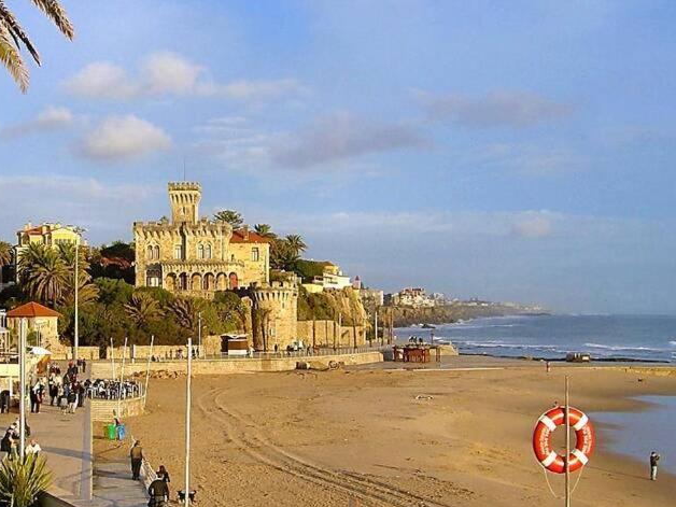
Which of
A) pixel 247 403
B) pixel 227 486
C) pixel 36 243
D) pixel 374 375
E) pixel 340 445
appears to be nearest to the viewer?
pixel 227 486

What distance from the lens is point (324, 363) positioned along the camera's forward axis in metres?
62.1

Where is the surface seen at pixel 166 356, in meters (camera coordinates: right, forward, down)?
(-10.51, 53.75, 6.34)

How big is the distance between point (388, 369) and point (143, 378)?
834 inches

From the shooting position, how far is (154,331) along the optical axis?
194 feet

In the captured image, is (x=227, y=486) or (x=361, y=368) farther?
(x=361, y=368)

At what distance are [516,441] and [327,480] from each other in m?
12.1

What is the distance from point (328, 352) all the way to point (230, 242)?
1476 centimetres

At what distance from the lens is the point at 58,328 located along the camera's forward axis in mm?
58221

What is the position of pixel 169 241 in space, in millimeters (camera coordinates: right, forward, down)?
(-14286, 74424, -997)

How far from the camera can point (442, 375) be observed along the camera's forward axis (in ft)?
196

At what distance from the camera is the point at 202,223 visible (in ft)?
246

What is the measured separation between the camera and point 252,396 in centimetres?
4186

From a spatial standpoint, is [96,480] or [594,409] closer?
[96,480]

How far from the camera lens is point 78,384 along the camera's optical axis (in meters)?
30.2

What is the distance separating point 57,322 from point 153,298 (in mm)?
8105

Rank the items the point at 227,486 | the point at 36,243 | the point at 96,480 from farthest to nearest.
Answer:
the point at 36,243 > the point at 227,486 > the point at 96,480

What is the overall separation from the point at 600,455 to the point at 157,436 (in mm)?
14346

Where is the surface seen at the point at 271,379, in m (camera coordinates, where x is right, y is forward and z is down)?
(-3.90, 51.94, 7.38)

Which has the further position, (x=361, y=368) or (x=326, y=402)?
(x=361, y=368)

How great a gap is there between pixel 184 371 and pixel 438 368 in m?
20.7

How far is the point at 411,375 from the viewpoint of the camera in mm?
58930

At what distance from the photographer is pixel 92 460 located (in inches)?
720
